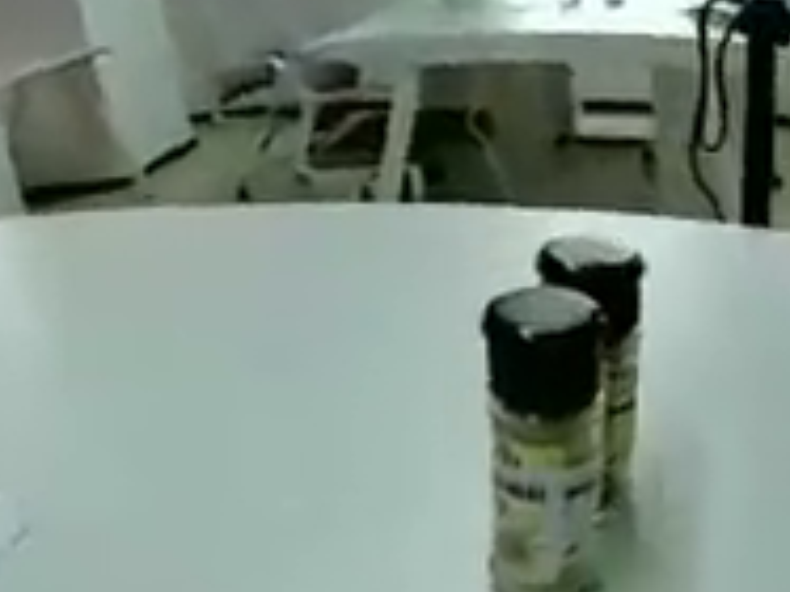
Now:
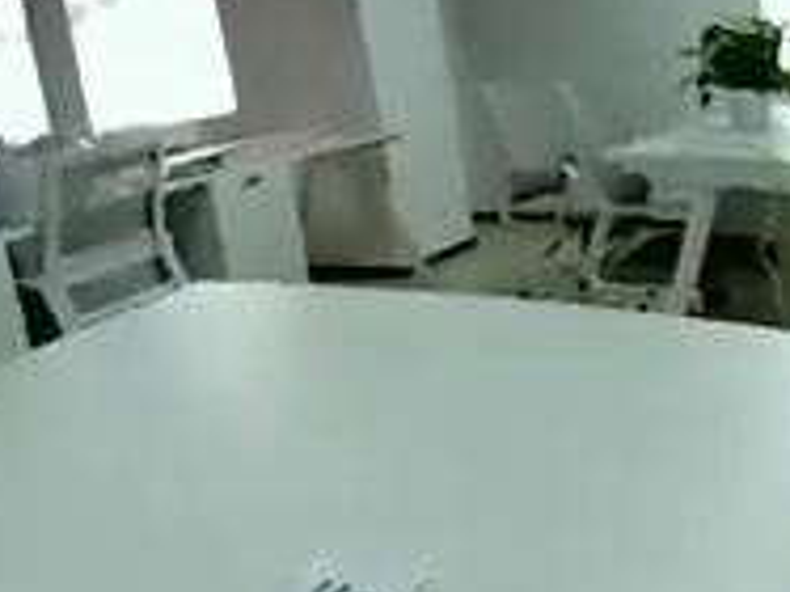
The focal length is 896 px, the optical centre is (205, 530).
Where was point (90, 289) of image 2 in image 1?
out of view
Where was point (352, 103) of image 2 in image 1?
[59, 23]
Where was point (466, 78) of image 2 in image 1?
out of view
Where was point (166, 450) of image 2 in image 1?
out of view
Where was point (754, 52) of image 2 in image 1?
out of view
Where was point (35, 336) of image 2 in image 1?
out of view
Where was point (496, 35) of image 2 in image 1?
out of view
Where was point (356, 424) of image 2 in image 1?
out of view
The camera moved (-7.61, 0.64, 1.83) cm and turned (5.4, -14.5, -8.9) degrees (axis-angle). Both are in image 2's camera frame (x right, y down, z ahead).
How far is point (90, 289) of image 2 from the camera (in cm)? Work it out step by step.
Match in image 1: out of view, so can't triangulate
Depth ≈ 256.3 cm
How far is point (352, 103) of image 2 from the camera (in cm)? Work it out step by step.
Match in image 1: (59, 23)
Lens distortion: too large to triangulate
Depth ≈ 375.0 cm
